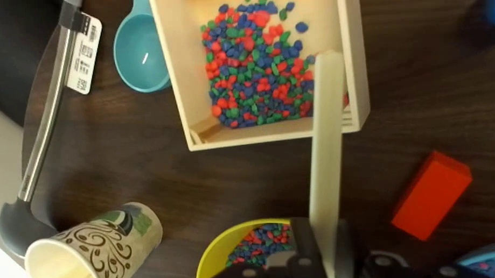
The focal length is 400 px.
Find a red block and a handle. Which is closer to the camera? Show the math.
Red block: at (433, 195), depth ≈ 28.6 cm
Handle: at (325, 161), depth ≈ 15.4 cm
Depths: 15.4 < 28.6
Closer to the camera: handle
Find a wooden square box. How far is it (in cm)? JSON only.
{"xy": [355, 70], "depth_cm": 25.2}
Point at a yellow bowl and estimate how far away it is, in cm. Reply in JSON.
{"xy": [215, 252], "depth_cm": 34.5}
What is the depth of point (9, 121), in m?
1.180
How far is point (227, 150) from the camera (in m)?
0.369
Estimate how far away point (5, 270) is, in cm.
100.1
